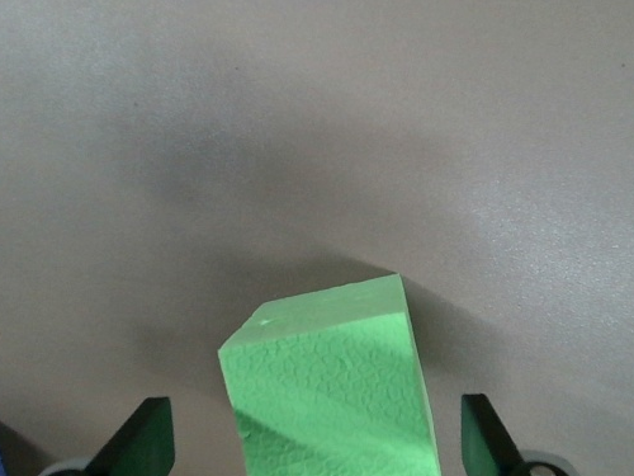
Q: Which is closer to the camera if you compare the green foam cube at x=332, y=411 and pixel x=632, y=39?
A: The green foam cube at x=332, y=411.
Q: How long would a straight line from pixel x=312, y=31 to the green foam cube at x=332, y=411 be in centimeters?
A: 15.0cm.
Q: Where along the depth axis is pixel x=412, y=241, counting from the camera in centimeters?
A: 20.4cm.
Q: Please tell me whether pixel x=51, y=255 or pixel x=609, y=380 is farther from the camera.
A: Pixel x=51, y=255.
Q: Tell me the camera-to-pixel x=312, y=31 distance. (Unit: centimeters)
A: 20.4cm.
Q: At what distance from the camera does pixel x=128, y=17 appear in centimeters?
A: 21.7cm.
